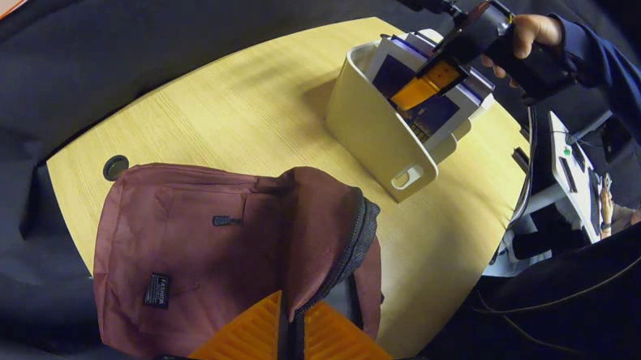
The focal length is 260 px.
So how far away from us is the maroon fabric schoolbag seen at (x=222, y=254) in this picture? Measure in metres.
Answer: I'd say 0.292 m.
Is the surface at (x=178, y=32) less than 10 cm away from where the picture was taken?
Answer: No.
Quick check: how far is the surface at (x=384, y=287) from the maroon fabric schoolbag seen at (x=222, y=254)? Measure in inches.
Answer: Around 10.4 in.
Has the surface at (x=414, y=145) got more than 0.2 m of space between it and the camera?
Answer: Yes.
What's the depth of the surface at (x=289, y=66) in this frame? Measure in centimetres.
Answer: Depth: 54.8 cm.
